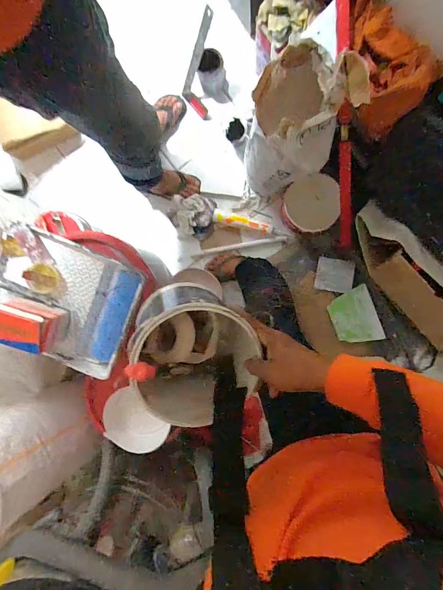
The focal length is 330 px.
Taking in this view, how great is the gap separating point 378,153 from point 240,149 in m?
0.456

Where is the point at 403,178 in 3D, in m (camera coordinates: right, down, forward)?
(0.436, -0.280, 0.791)

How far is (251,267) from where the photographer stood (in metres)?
1.042

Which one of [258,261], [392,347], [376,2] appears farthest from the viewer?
[258,261]

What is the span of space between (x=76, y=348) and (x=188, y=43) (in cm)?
103.2

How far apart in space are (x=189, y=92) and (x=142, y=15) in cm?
26.7

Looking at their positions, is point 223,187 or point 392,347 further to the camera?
point 223,187

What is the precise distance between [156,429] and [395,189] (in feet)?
2.783

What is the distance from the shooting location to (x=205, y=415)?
49.2cm

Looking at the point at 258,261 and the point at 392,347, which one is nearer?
the point at 392,347

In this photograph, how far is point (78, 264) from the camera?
79.8 centimetres

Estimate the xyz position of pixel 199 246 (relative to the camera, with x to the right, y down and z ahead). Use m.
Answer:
(-0.079, -0.171, 1.158)

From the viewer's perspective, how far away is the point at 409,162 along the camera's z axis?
2.525ft

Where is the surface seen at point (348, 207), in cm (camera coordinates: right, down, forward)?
(33.7, -23.2, 87.7)

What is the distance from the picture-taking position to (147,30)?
106.2 centimetres

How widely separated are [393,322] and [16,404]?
1.025 meters

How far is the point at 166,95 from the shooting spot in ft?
3.674

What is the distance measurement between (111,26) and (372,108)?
33.74 inches

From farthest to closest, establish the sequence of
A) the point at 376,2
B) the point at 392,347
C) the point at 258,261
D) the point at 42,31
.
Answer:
the point at 258,261 → the point at 392,347 → the point at 376,2 → the point at 42,31

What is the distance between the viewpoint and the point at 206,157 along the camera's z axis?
113.6 cm

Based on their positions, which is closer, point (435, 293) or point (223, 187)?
point (435, 293)

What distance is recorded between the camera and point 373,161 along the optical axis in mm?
822

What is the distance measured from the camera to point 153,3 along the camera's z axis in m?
1.029
